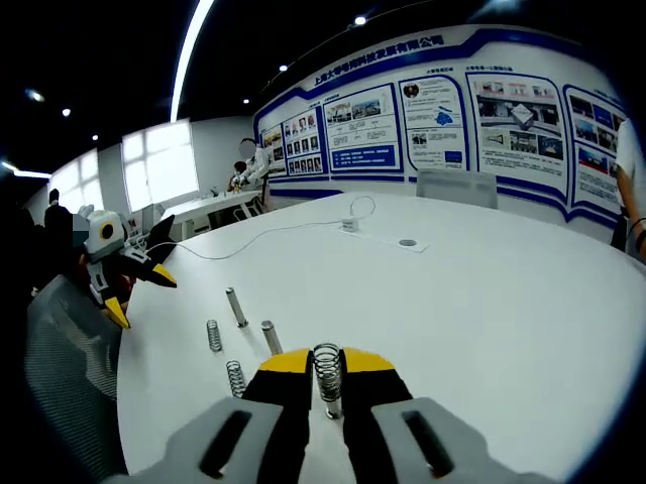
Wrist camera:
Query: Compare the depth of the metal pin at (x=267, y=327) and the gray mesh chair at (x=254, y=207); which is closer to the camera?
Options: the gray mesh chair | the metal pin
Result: the metal pin
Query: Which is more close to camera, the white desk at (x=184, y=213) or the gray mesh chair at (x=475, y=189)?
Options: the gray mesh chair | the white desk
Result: the gray mesh chair
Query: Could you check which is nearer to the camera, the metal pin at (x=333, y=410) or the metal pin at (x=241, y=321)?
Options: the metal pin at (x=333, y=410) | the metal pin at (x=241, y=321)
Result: the metal pin at (x=333, y=410)
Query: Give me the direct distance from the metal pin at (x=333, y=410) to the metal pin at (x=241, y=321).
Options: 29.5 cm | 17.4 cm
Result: 17.4 cm
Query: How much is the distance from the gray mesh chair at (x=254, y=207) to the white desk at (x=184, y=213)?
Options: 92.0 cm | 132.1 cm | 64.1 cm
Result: 92.0 cm
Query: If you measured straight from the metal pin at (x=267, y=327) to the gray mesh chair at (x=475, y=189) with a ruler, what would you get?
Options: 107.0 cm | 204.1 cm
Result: 107.0 cm
